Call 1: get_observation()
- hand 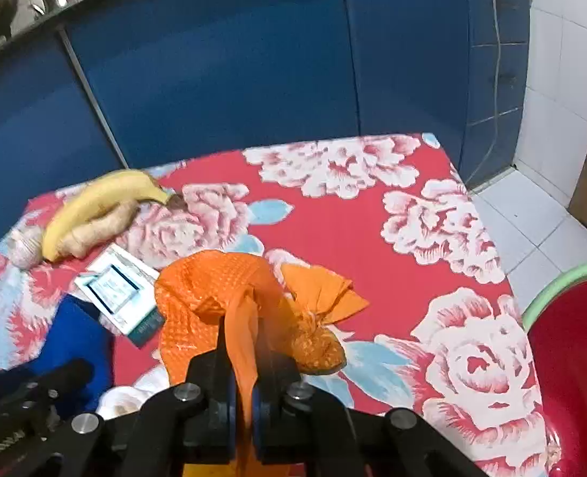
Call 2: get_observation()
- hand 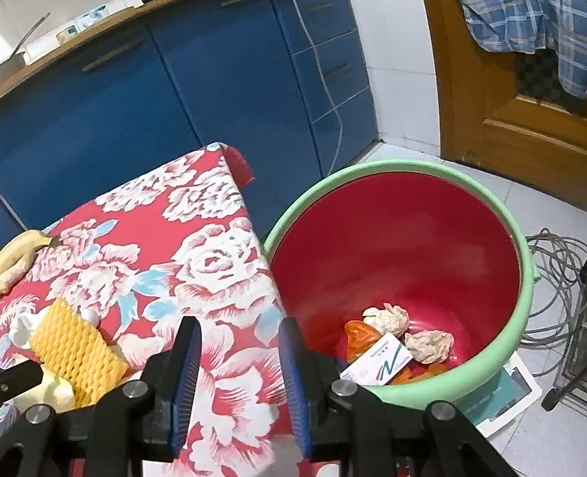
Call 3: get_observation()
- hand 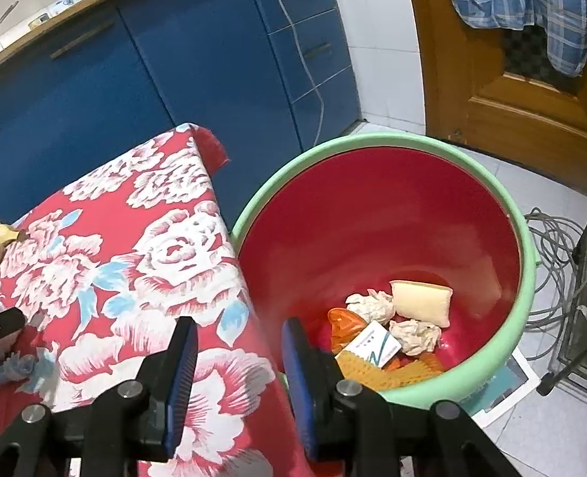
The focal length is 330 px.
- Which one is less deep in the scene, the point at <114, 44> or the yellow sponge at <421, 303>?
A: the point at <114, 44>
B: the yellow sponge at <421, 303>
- B
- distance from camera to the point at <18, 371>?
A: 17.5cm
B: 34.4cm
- A
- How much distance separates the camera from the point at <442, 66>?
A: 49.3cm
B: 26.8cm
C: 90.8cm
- C
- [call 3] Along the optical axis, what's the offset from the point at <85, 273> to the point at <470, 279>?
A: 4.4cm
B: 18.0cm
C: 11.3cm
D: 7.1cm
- D
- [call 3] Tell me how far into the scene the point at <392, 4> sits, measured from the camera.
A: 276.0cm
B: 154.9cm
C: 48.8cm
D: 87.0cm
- D
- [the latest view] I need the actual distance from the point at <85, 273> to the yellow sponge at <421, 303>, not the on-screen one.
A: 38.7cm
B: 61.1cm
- A
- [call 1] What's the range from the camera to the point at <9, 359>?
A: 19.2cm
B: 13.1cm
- A
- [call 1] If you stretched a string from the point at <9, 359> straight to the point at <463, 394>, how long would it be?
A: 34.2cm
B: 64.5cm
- A
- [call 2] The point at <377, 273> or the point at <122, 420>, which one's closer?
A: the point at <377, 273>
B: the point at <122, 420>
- B
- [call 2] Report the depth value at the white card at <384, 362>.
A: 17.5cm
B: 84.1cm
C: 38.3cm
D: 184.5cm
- C
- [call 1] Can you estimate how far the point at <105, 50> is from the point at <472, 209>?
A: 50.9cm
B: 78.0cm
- A
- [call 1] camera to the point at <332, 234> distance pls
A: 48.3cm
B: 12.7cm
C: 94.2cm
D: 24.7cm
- D
